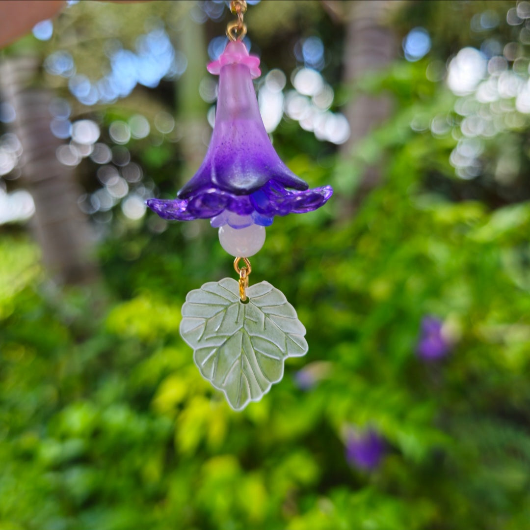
Pixel x=2, y=19 lies at roughly 16.8 centimeters from the camera.
From where the picture was taken, the frosted white bead at x=242, y=239 is about 13.0 centimeters away.
The real-world distance between the pink flower tip at x=236, y=58 and the green leaf charm at x=242, y=337 is approximately 4.9 centimeters.
The camera sees pixel x=248, y=69 at a depth of 12.9 centimeters.
The pink flower tip at x=236, y=58 lies at roughly 12.8 centimeters from the camera.
From the lens, the green leaf charm at x=242, y=337 is about 13.5 centimeters away.
The vector from the frosted white bead at x=242, y=239 to pixel x=2, y=19 has a length of 8.4 centimeters.
